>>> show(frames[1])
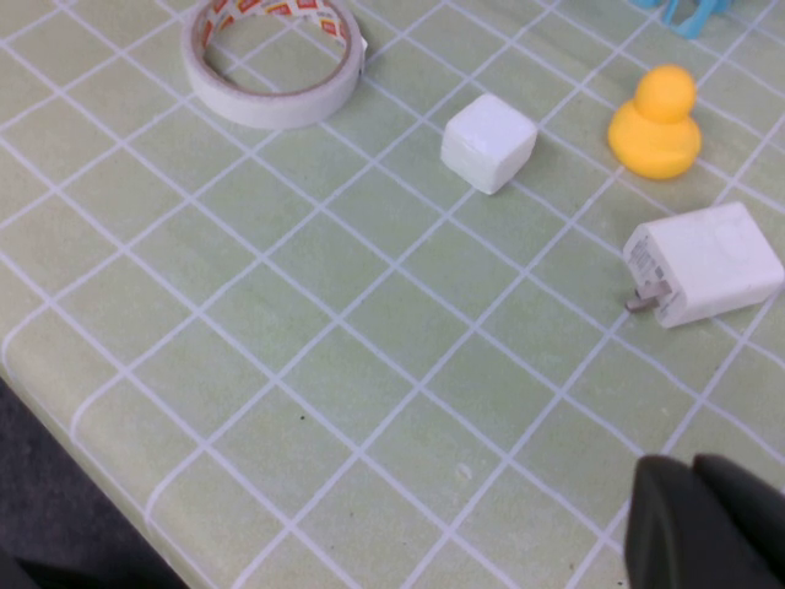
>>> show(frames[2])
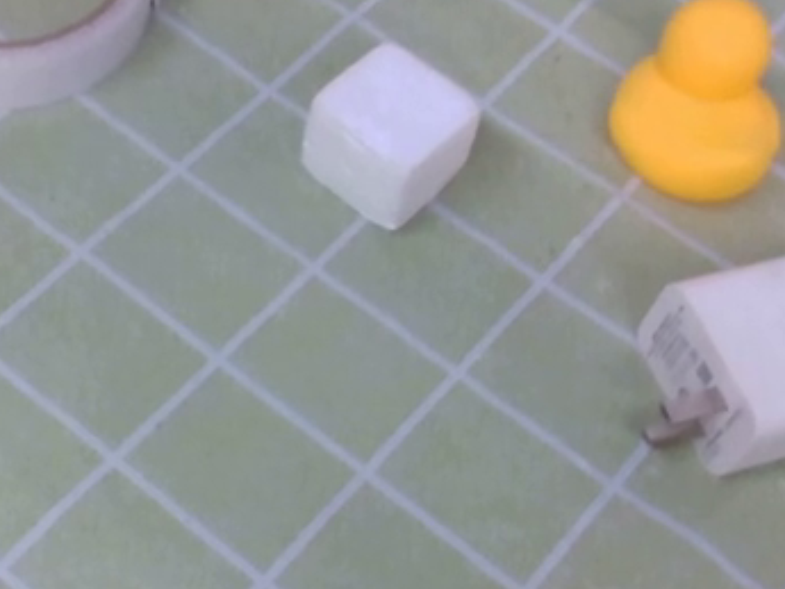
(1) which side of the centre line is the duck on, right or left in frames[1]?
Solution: Right.
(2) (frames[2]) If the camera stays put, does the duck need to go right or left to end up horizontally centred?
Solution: Left.
